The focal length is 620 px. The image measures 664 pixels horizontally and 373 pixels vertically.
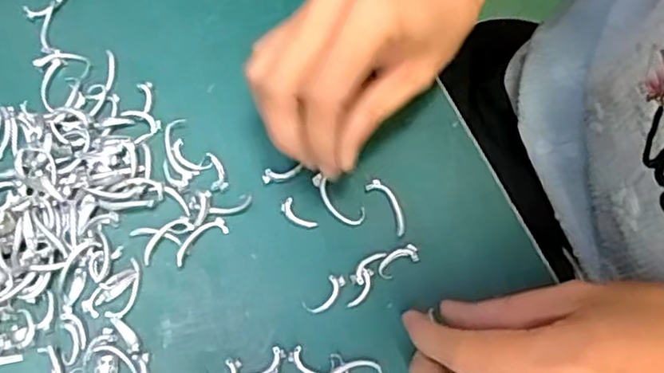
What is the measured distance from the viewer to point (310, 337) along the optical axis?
28.4cm

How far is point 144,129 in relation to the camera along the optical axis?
317 mm

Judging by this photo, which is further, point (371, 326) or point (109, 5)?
point (109, 5)

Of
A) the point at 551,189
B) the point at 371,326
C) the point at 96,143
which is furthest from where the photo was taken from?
the point at 551,189

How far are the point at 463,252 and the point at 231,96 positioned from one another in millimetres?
141

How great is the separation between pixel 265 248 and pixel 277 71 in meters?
0.087

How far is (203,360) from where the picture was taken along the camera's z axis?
28.4cm

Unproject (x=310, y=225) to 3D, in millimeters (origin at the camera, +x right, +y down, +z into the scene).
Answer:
(-10, 19, 298)

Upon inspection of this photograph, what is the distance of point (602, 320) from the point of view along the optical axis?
224 mm

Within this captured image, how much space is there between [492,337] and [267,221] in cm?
12.0

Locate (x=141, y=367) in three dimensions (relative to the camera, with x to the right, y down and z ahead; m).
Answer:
(-0.086, 0.082, 0.282)

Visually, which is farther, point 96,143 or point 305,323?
point 96,143

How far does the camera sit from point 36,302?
0.292m

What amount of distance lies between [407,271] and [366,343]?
0.038 meters

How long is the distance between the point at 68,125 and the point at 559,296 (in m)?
0.249

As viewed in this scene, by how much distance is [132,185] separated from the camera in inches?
12.04

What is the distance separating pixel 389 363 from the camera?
280 millimetres

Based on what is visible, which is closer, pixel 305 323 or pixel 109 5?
pixel 305 323

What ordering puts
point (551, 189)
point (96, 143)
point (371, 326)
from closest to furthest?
point (371, 326), point (96, 143), point (551, 189)

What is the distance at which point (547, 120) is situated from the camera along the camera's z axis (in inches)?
15.52

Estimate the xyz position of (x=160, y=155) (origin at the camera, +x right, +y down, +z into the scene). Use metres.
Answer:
(-0.086, -0.016, 0.312)

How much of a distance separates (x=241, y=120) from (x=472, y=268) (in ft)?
0.444

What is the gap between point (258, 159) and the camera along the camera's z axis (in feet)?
1.012
